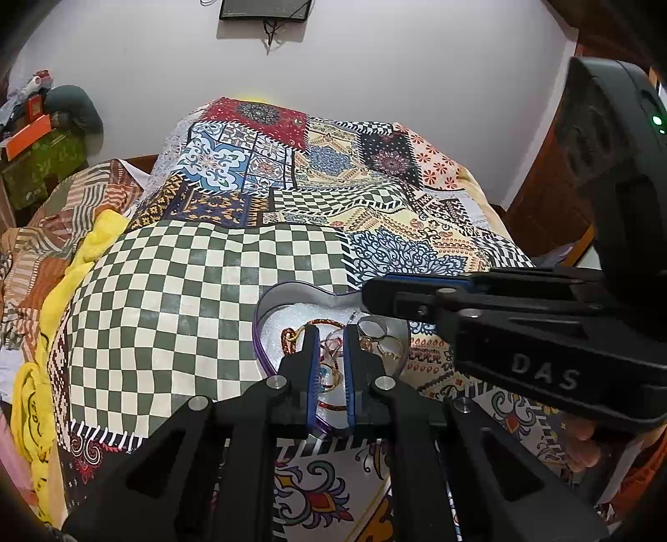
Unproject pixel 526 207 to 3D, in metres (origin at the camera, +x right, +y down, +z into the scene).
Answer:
(1.546, -0.496, 1.595)

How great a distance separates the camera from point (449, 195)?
0.566 m

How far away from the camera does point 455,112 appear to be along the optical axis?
124.2cm

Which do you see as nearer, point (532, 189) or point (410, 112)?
point (410, 112)

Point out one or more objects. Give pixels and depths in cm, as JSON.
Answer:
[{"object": "patchwork bedspread", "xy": [200, 292], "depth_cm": 16.9}, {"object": "heart-shaped tin", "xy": [267, 309], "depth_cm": 15.4}]

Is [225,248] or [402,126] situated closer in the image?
[225,248]

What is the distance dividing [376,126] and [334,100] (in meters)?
0.686

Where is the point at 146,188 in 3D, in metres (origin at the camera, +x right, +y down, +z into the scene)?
(-0.333, -0.143, 0.348)

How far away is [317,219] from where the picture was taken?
0.933ft

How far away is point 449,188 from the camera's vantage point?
22.92 inches

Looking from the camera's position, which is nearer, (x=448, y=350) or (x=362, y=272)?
(x=448, y=350)

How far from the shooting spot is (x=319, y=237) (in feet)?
0.766

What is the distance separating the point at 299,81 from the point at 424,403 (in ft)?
4.468

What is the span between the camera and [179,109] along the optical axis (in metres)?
0.934

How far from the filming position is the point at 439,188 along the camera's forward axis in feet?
1.898

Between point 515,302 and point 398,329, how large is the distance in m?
0.101

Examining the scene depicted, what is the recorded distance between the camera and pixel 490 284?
0.114 metres

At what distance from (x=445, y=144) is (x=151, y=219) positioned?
1693 mm
